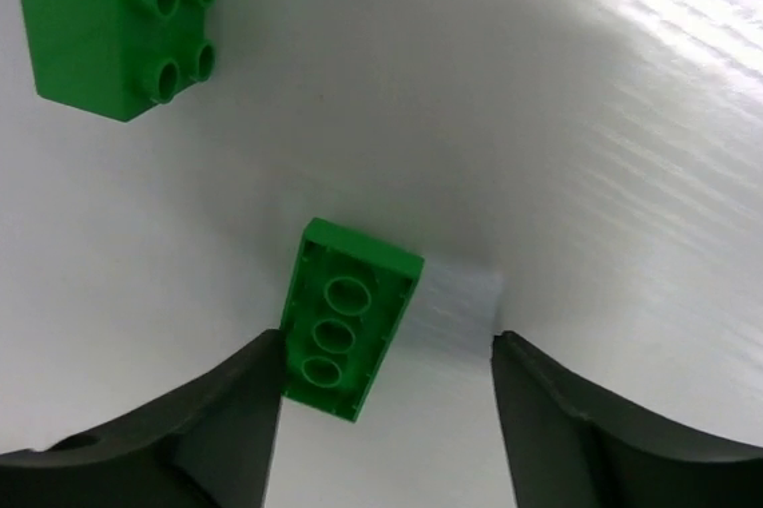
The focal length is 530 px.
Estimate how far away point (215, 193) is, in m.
0.143
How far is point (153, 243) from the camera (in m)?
0.158
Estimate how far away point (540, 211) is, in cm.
12.9
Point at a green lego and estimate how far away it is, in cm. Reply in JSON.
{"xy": [115, 4], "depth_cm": 8.9}
